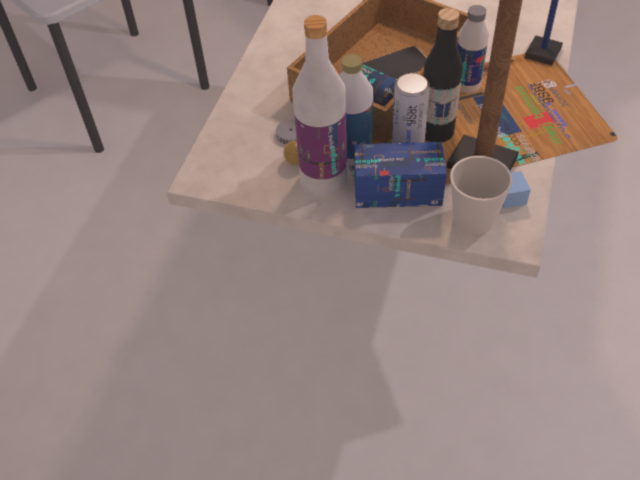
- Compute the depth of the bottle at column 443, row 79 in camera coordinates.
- Around 3.9ft
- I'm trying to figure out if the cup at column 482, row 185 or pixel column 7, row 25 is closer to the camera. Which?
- The cup at column 482, row 185
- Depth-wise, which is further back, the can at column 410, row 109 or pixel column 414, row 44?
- Pixel column 414, row 44
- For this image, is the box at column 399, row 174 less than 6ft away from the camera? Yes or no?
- Yes
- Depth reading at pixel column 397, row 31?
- Around 4.8ft
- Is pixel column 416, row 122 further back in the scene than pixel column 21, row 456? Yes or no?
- No
